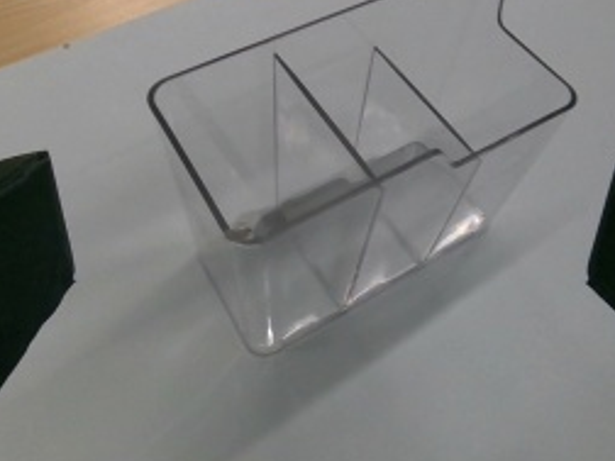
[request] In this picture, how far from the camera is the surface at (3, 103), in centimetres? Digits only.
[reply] 27.7
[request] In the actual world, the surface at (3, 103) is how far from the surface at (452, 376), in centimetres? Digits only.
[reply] 26.1
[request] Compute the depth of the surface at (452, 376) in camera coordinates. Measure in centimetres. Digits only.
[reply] 21.6
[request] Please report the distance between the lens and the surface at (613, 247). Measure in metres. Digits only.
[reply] 0.088
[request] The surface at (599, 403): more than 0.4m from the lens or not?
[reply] no
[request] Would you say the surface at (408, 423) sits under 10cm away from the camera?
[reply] no
